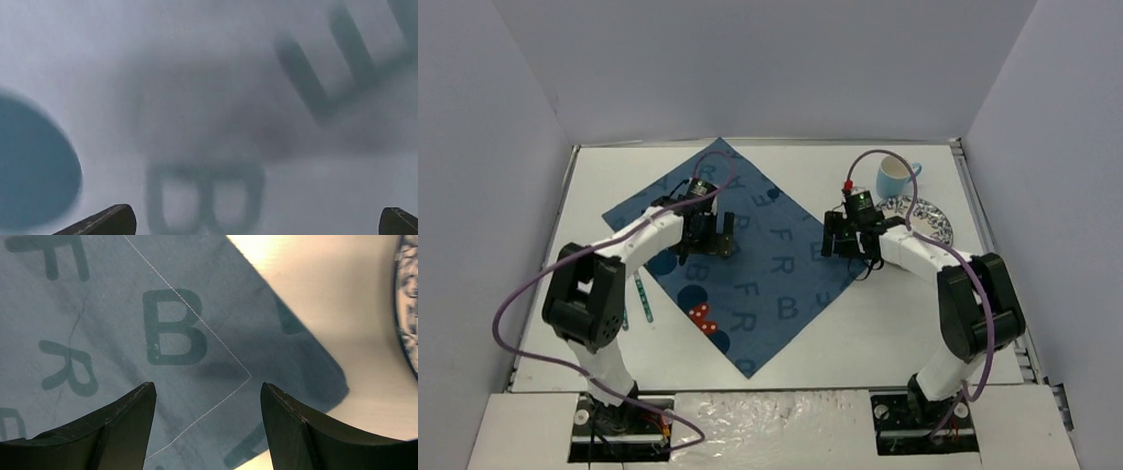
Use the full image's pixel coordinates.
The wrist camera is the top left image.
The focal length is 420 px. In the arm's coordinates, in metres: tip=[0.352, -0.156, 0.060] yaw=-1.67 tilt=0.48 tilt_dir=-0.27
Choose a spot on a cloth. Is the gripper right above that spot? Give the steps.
Cloth: at (363, 118)
Spot straight below the gripper: (252, 171)
Gap right in the picture ≈ 0.046 m
Gap up in the picture ≈ 0.025 m
Picture right, in the arm's axes = (cos(yaw), sin(yaw)) = (cos(-1.67), sin(-1.67)) = (-0.099, -0.995)
Picture up, in the arm's axes = (-sin(yaw), cos(yaw)) = (0.995, -0.099)
Move = gap right × picture right + gap up × picture up = 0.046 × (-0.099, -0.995) + 0.025 × (0.995, -0.099) = (0.020, -0.048) m
New position = tip + move = (0.352, -0.156) + (0.020, -0.048) = (0.372, -0.204) m
Distance to move = √(0.020² + (-0.048)²) = 0.052 m
Lined up (within 0.02 m)? 0.052 ≥ 0.02, so no
